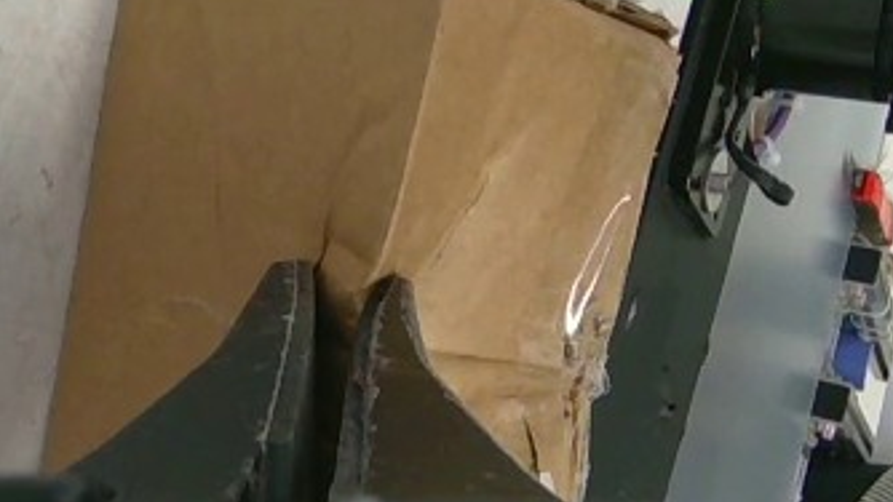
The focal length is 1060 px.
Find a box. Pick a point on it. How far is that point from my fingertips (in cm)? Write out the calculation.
Where the fingertips would meet: at (338, 296), depth ≈ 14.9 cm
Box: at (370, 102), depth ≈ 14.4 cm
Ahead = object depth - fingertip depth = 14.4 - 14.9 = -0.5 cm
Right of the fingertips ≈ 0.4 cm
Down from the fingertips ≈ -2.7 cm
Straight-line distance = sqrt(ahead^2 + right^2 + down^2) = sqrt((-0.5)^2 + 0.4^2 + (-2.7)^2) = 2.8 cm
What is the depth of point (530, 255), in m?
0.168
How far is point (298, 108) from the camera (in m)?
0.150
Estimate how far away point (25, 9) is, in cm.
16.1
